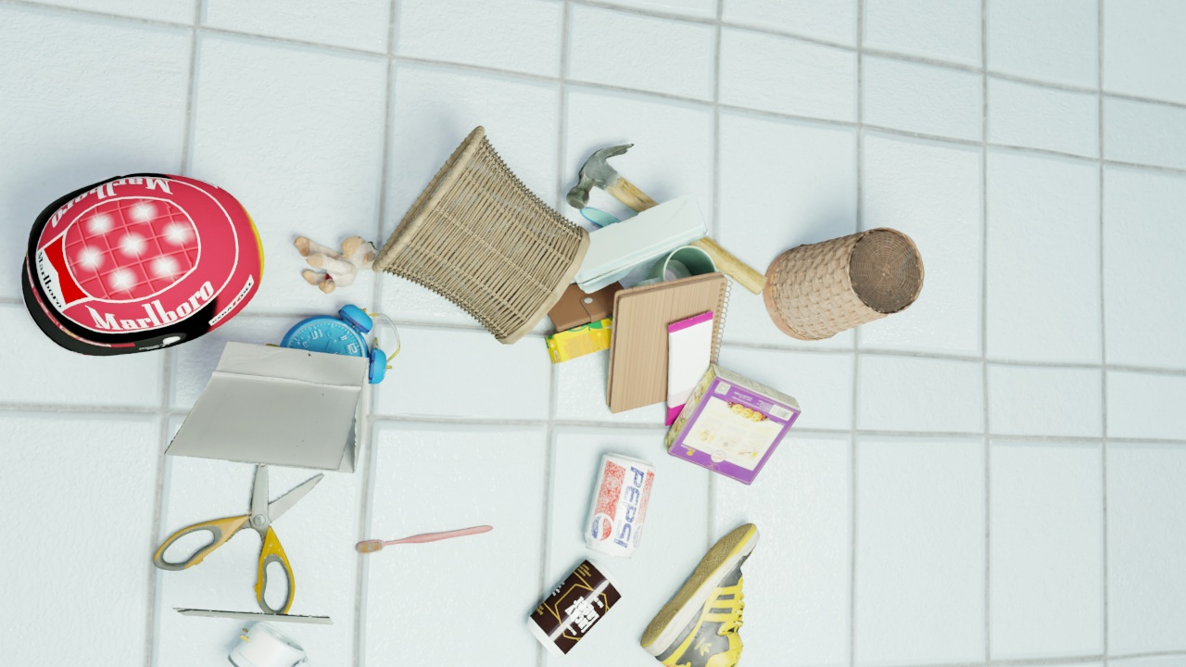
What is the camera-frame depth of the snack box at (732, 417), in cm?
123.0
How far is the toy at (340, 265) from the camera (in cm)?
111.2
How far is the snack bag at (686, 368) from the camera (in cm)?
120.6
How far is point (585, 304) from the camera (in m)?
1.20
